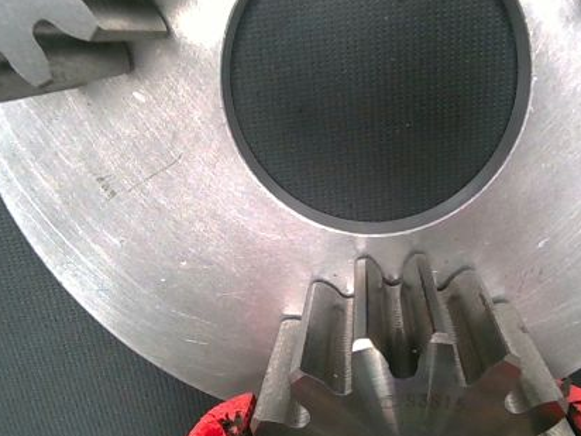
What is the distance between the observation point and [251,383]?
0.107m

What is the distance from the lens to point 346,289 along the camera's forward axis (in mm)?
100

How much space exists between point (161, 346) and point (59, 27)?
6.3 centimetres

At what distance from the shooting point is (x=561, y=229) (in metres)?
0.091

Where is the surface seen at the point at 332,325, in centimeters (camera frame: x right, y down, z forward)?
(0.7, 1.8, 8.9)

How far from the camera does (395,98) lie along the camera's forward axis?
94 millimetres

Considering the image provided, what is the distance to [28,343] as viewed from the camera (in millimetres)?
120

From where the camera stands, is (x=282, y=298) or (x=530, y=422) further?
(x=282, y=298)

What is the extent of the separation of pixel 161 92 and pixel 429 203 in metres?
0.050

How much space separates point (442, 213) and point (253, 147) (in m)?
0.035

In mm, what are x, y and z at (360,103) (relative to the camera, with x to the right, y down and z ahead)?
(12, -20, 95)

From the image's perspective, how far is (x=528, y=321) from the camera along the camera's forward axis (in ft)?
0.320

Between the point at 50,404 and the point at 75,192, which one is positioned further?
the point at 50,404

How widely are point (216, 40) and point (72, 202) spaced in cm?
3.8

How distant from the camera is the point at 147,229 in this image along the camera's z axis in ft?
0.326

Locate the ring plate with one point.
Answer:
[107,208]

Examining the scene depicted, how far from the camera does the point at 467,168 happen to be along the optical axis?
0.312ft

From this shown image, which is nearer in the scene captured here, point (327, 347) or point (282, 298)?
point (327, 347)
